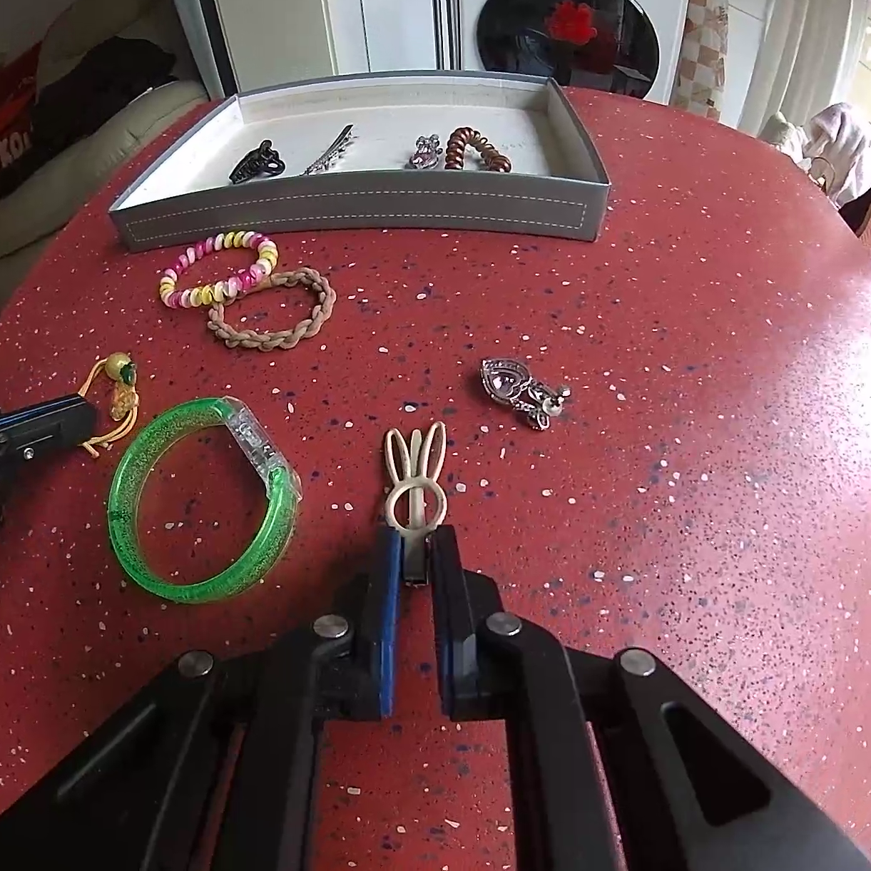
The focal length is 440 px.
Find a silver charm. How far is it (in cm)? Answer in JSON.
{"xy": [508, 379], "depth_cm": 15.5}
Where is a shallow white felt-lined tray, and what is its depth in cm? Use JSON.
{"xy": [556, 190], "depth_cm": 17.6}
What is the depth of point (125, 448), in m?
0.159
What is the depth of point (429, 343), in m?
0.172
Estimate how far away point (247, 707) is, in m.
0.060
